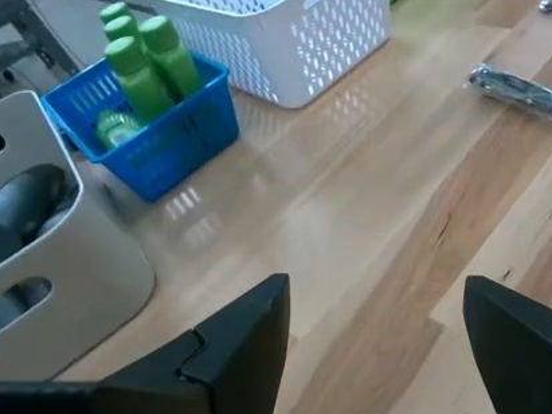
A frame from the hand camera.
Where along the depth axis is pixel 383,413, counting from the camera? Seen from the camera, pixel 383,413 lies at a depth of 17.9 cm.
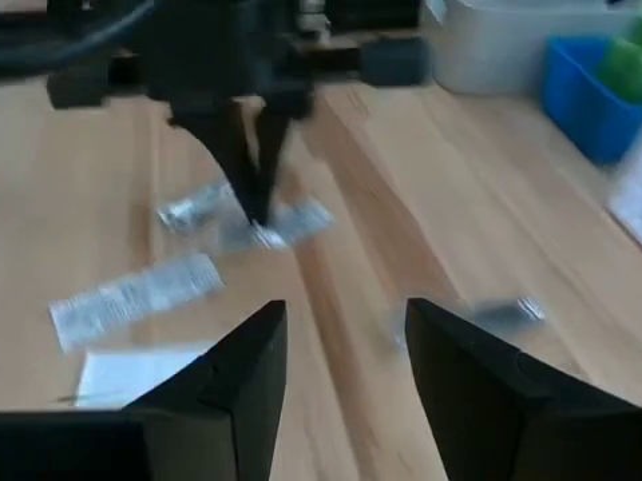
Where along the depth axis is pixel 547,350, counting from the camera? Seen from the camera, pixel 547,350 lies at a depth of 23.9 cm.
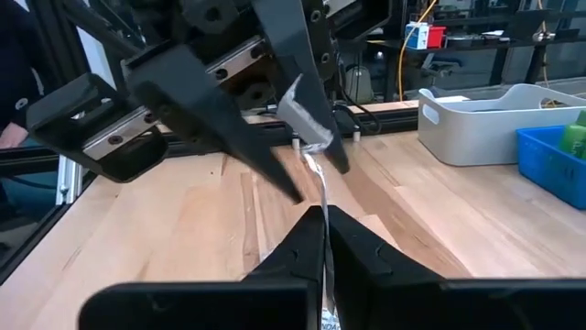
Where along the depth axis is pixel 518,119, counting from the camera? Seen from the camera, pixel 518,119 lies at a depth of 37.7 cm.
